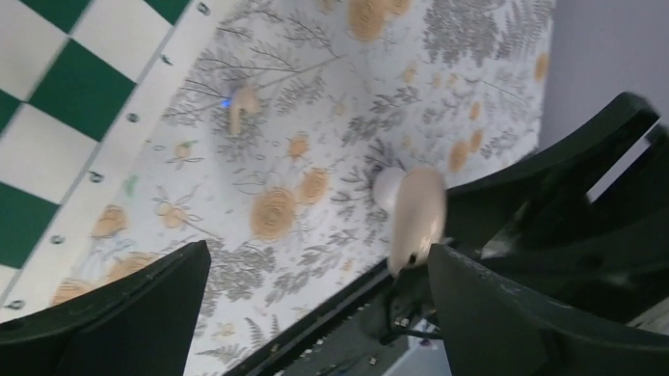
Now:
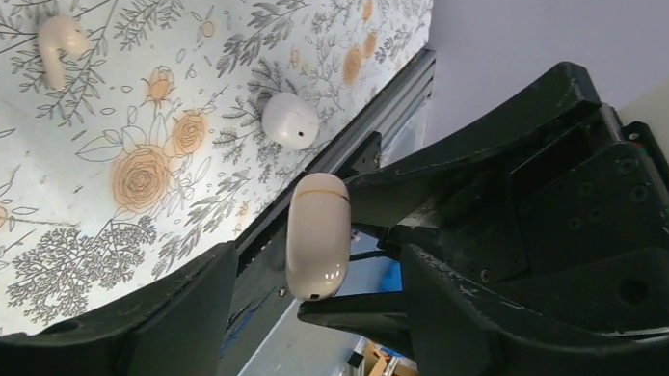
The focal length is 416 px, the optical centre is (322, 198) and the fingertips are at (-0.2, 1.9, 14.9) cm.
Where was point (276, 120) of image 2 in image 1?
[385, 190]
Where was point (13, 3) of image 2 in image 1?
[222, 78]
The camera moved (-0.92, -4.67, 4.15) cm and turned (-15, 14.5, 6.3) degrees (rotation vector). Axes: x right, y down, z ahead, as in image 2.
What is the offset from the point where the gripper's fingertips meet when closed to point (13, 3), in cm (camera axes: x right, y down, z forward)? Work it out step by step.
In image 1: (222, 78)
Lens distortion: small
Corrected for the turn = (222, 78) rotated by (15, -14.5, -6.3) degrees = (55, -54)
Disparity in y = -54 − 3 = -57 px
Pixels from centre = -54 − 198 = -252 px
Depth = (focal length × move down − pixels from centre × move ahead) / disparity = (416 × (-4.67) − (-252) × 4.15) / (-57) = (-1942.72 − (-1045.8)) / (-57) = -896.92 / (-57) = 15.7 cm
Right of the camera = (x − centre x) × depth / focal length = (13 − 322) × 15.7 / 416 = -11.7 cm
Down from the camera = (y − centre y) × depth / focal length = (3 − 198) × 15.7 / 416 = -7.4 cm
From the fingertips = (right, down, depth) − fingertips = (-11.7, -7.4, 15.7) − (-0.2, 1.9, 14.9) = (-11.5, -9.3, 0.8) cm
Between the fingers? no
